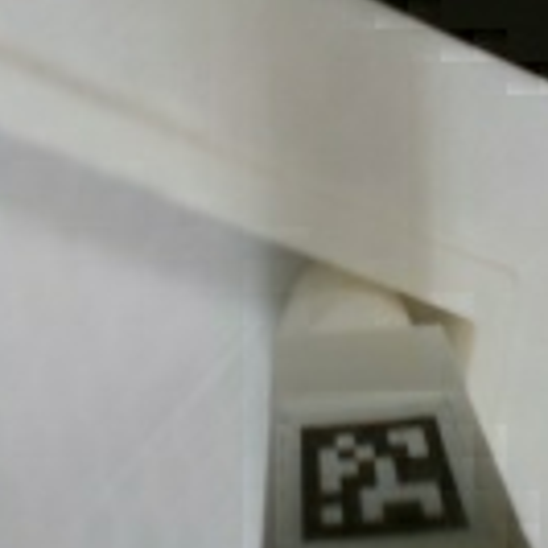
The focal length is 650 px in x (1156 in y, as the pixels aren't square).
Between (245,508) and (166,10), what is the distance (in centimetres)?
7.0

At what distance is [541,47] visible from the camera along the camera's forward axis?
0.139 m

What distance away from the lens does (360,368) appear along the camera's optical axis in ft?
0.315

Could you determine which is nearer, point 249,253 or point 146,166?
point 146,166

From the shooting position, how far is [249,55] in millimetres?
113

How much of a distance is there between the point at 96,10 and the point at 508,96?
0.071m

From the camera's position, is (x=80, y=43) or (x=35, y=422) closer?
(x=80, y=43)

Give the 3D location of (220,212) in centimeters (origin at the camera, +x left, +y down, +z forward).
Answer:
(0.9, -0.6, 11.7)

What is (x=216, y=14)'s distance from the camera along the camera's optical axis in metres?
0.112

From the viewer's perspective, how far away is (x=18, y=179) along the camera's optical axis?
0.144 m

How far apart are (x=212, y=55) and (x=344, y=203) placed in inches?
1.06

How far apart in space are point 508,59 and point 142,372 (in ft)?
0.296

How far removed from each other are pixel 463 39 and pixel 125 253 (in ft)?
0.256

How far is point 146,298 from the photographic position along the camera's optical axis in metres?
0.147

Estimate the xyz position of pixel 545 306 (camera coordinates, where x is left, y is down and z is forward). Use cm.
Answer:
(-5.1, 0.3, 11.9)

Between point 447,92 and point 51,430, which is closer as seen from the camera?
point 447,92

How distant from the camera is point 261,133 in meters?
0.115

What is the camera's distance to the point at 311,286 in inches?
5.23

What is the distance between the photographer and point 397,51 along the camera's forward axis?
0.367 feet

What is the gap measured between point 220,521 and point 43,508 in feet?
0.130

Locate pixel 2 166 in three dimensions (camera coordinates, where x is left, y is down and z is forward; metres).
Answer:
(0.056, -0.012, 0.143)
